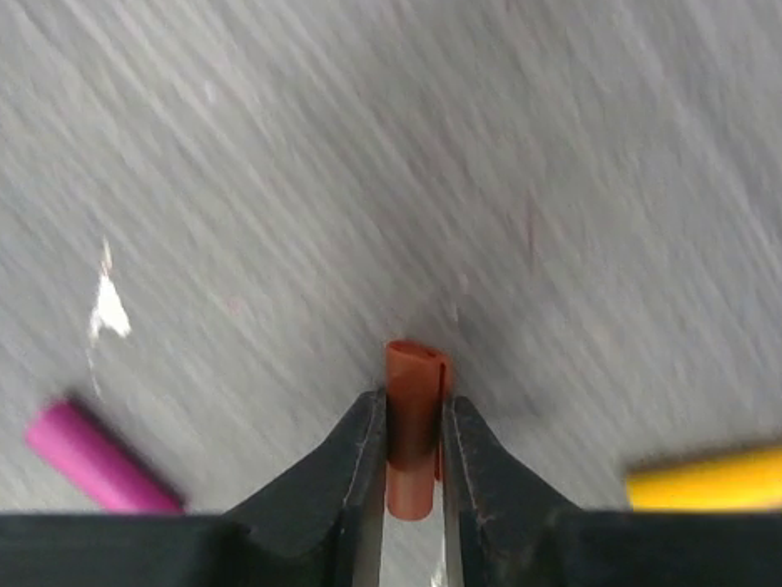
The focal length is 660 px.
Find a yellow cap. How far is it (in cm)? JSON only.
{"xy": [779, 475], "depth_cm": 14.8}
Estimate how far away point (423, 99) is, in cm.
12.9
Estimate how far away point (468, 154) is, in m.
0.133
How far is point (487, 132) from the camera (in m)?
0.131
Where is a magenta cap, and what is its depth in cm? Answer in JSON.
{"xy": [67, 438], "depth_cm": 14.7}
